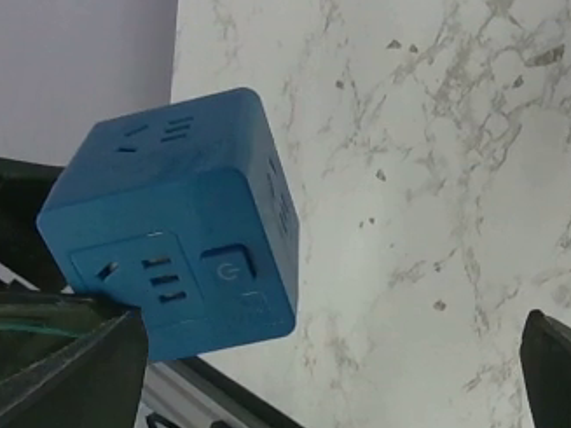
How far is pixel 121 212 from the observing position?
18.4 cm

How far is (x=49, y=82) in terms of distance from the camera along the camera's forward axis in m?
0.745

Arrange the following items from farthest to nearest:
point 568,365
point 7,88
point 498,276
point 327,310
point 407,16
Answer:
1. point 7,88
2. point 327,310
3. point 407,16
4. point 498,276
5. point 568,365

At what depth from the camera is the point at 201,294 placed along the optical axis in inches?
7.70

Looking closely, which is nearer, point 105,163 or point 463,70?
point 105,163

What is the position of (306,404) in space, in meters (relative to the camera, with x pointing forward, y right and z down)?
(0.559, 0.018, 0.157)

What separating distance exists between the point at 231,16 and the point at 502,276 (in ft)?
1.272

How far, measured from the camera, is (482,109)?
413 mm

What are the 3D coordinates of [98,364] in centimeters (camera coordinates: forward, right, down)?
(12.4, -3.3, 2.7)

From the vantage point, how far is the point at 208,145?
191mm

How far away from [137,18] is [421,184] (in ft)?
1.523

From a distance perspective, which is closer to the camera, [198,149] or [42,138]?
[198,149]

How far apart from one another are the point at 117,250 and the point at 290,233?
0.180 ft

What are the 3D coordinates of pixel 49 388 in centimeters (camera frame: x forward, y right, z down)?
(10.4, -3.5, 2.6)

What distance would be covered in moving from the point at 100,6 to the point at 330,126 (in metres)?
0.362

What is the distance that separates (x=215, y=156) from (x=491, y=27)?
283mm

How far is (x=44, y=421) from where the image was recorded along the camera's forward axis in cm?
10.1

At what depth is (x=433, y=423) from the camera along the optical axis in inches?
17.52

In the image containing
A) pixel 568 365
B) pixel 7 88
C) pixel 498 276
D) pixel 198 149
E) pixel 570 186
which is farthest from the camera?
pixel 7 88

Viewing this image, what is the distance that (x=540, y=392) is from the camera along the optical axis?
5.15 inches

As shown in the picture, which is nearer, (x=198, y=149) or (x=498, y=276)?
(x=198, y=149)

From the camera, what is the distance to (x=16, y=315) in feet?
0.644

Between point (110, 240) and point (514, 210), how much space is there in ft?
0.900
